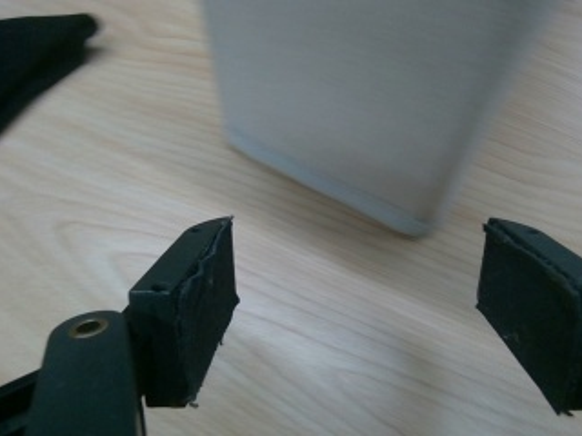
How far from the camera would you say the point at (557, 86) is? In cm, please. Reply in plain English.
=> Seen from the camera, the point at (557, 86) lies at a depth of 19.4cm.
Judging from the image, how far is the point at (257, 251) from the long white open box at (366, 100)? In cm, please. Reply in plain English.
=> Going straight from the point at (257, 251) to the long white open box at (366, 100) covers 6.6cm.
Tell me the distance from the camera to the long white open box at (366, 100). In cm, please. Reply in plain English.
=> In camera coordinates, the long white open box at (366, 100) has a depth of 12.0cm.
